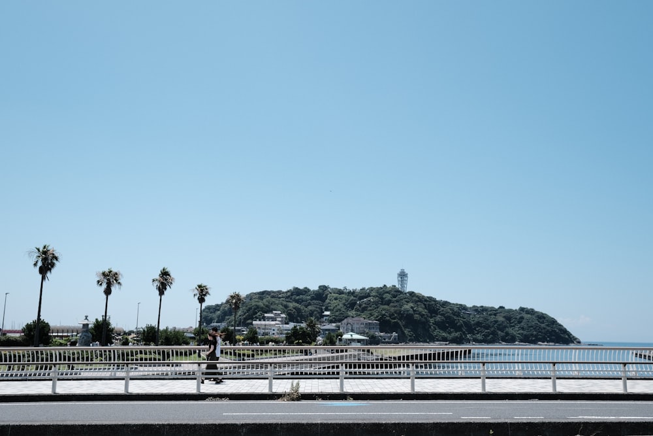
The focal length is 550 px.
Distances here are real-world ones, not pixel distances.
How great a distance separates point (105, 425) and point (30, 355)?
43.6ft

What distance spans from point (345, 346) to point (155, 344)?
53664mm

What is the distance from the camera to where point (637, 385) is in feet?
60.7

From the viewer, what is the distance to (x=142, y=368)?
72.7 ft

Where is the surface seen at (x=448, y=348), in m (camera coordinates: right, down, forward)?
(4.66, 4.94, 20.75)

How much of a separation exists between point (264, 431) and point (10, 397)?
29.8ft

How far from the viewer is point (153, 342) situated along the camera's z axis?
68.3 m

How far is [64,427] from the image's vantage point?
372 inches

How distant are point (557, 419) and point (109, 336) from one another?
69376 mm

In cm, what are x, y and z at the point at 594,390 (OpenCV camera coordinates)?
(818, 526, 1664)

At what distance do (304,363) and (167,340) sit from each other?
60.4m

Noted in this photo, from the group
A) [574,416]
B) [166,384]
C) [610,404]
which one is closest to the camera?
[574,416]

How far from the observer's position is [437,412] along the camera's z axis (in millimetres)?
12547

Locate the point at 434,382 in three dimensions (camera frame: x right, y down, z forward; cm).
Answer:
(379, 574, 1911)

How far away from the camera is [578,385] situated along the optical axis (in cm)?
1842

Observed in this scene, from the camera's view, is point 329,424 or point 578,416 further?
point 578,416

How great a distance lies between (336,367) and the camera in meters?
23.3

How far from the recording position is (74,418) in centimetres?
1154

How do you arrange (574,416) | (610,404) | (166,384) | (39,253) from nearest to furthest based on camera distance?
(574,416) → (610,404) → (166,384) → (39,253)

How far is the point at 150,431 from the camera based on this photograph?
9.39 metres

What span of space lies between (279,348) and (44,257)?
50.7 m
